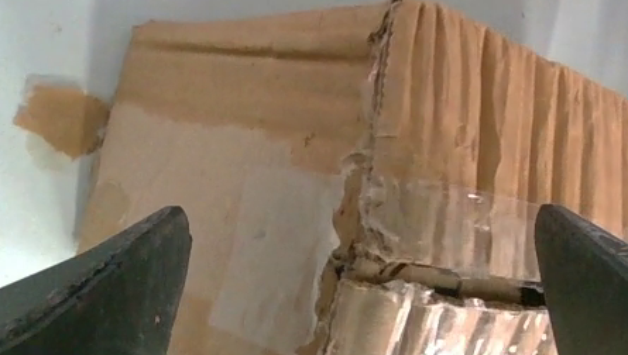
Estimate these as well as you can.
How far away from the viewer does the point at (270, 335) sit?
0.168 m.

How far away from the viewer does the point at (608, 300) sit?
0.099 m.

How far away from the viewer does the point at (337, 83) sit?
0.165 m.

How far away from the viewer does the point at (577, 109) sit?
0.183 m.

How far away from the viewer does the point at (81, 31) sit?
0.301 m.

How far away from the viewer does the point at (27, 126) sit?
0.298 m.

